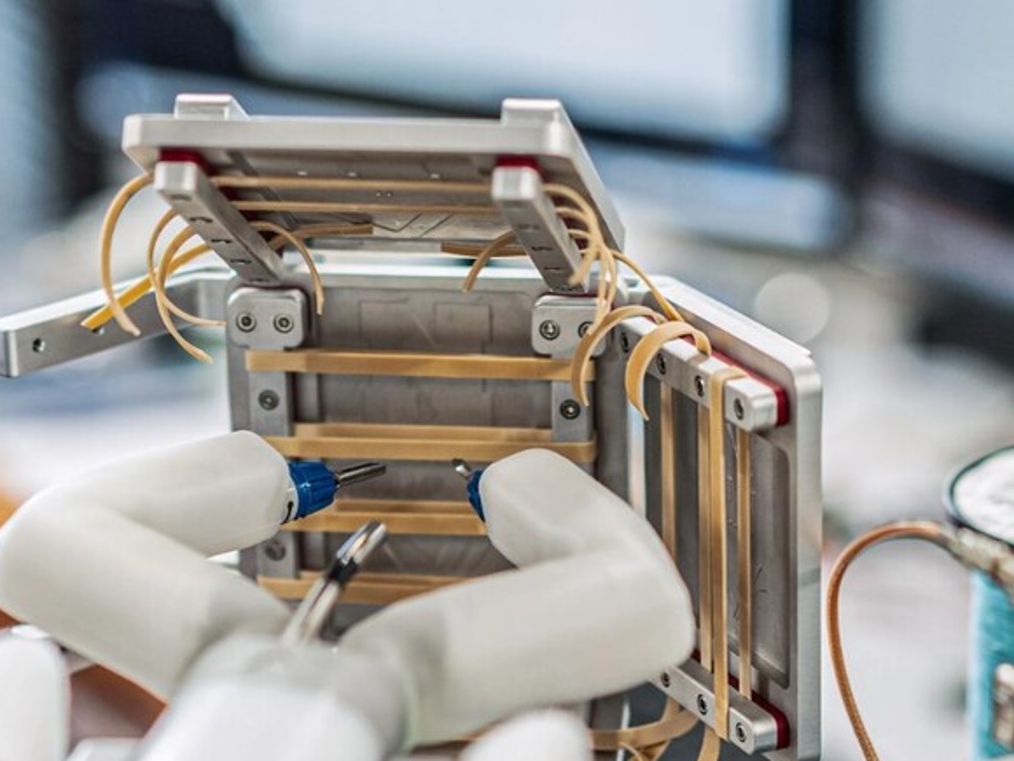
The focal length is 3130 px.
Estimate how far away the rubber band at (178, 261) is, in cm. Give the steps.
Edge pixels: (169, 208), (187, 321)
True span ≈ 2.1 cm
Span in pixels = sqrt((187 - 169)^2 + (321 - 208)^2) = 114 px
Depth = focal length * true span / span in pixels = 3130 * 2.1 / 114 = 57.7 cm
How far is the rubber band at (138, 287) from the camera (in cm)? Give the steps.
Edge pixels: (144, 174), (121, 330)
True span ≈ 2.7 cm
Span in pixels = sqrt((144 - 121)^2 + (330 - 174)^2) = 158 px
Depth = focal length * true span / span in pixels = 3130 * 2.7 / 158 = 53.5 cm
